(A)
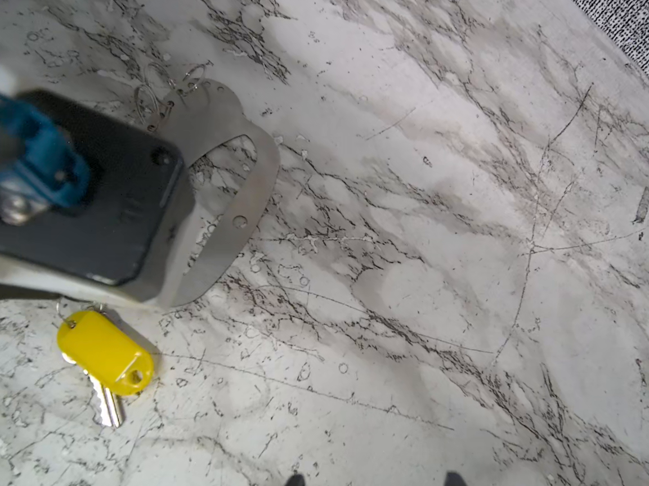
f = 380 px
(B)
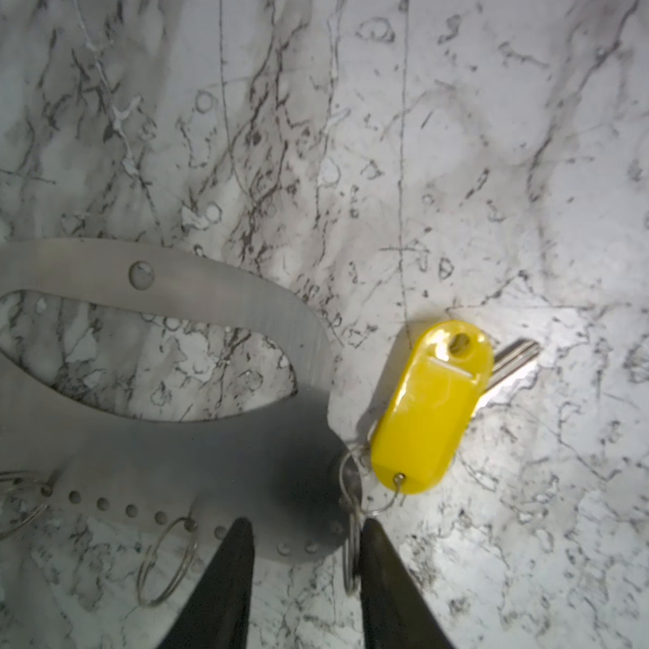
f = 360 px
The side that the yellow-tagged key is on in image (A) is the left.
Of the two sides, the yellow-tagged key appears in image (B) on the right.
